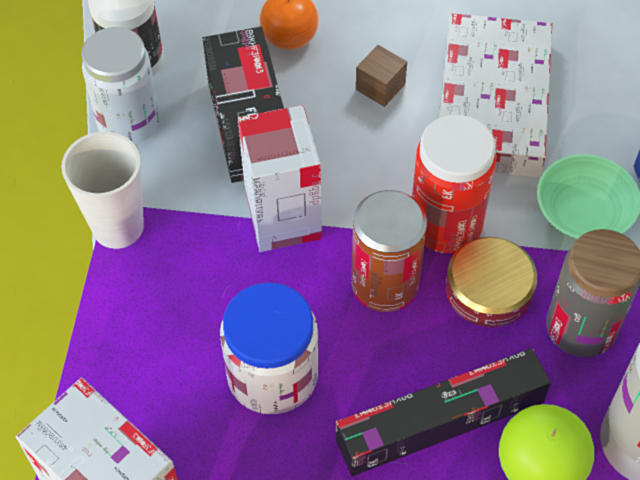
[request] Looking at this photo, what's the depth of the box seen at column 281, row 177 (centimeters)?
[reply] 114 cm
[request] please estimate depth for the block seen at column 381, row 75
[centimeters]
[reply] 131 cm
[request] From where the camera is, is point column 361, row 374 the more distant one compared to point column 323, row 85? (Y/N)
[reply] N
[request] Order point column 280, row 7 and the jar seen at column 454, row 180 by distance to the camera: which is closest?
[reply] the jar seen at column 454, row 180
[request] Please report the distance between the lens and point column 125, row 160. [centimeters]
[reply] 121 cm
[request] What's the length of the vector from point column 280, row 7 to point column 323, row 85 (centimeters)?
[reply] 9 cm
